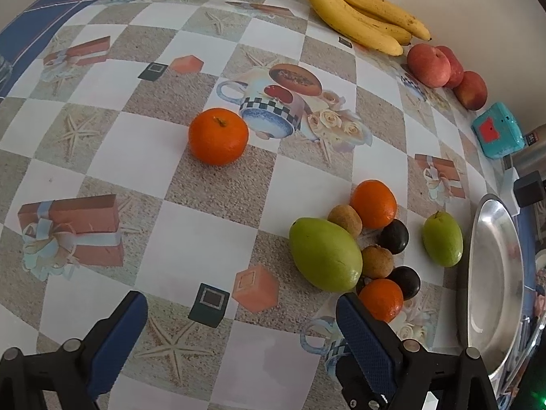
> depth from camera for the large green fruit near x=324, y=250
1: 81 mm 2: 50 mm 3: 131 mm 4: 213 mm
3: 131 mm
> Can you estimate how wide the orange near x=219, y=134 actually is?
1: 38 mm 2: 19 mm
1: 38 mm
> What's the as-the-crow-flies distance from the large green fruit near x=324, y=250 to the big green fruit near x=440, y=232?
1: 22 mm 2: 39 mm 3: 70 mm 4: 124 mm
4: 124 mm
